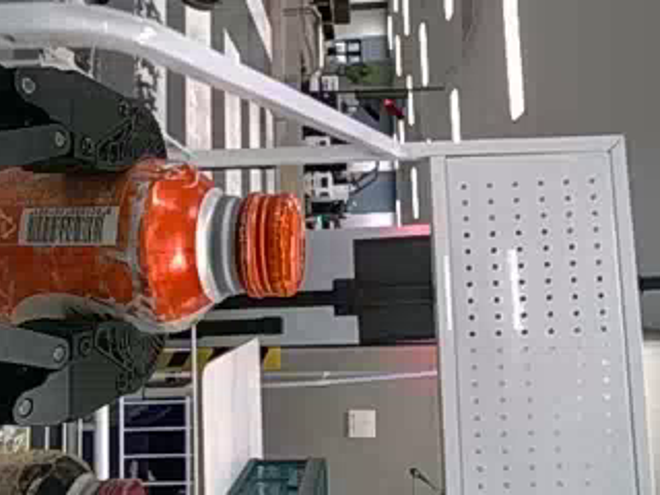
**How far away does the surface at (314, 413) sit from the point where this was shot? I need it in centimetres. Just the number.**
203.8

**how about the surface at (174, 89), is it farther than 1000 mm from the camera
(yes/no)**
Yes.

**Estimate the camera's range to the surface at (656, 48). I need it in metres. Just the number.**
2.212

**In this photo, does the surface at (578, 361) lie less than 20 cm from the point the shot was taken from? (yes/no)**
No.

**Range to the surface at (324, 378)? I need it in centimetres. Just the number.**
204.7

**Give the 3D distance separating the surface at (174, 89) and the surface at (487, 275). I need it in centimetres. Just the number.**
287.9

